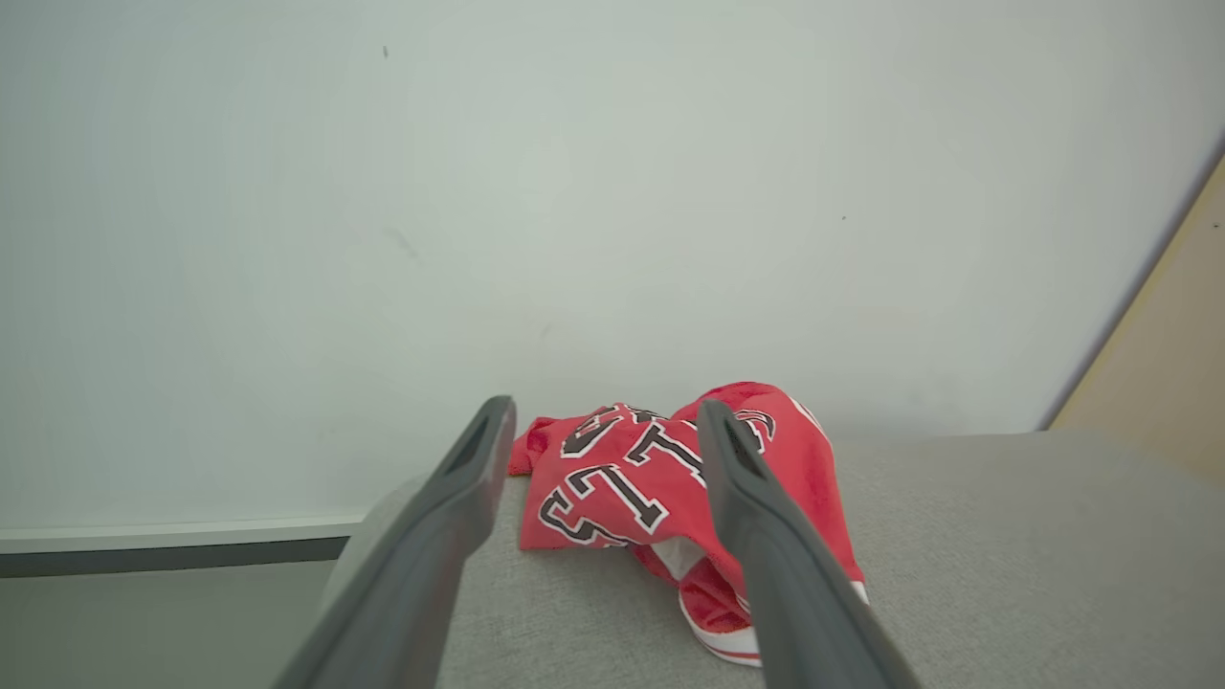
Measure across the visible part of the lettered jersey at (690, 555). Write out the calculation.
Actual size: about 11.2 cm
Edge pixels: (665, 417), (708, 650)
Apparent size = sqrt((708 - 665)^2 + (650 - 417)^2) = 237 px
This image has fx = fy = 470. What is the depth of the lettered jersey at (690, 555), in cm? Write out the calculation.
Distance = focal length * actual size / apparent size = 470 * 11.2 / 237 = 22.2 cm
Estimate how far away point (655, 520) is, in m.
0.190
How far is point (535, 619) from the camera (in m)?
0.232
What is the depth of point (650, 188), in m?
0.516
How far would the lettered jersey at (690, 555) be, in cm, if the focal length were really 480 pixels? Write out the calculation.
Distance = focal length * actual size / apparent size = 480 * 11.2 / 237 = 22.7 cm
